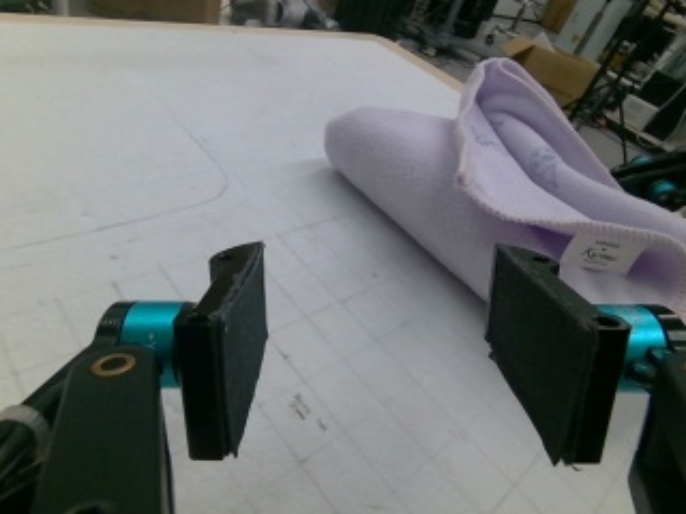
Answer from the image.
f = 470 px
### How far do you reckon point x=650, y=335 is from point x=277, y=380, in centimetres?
12.0

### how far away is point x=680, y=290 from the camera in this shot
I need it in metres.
0.195

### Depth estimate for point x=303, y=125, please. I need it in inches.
12.8

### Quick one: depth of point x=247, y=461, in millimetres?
141

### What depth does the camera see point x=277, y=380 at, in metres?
0.165

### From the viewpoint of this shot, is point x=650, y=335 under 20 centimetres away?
Yes

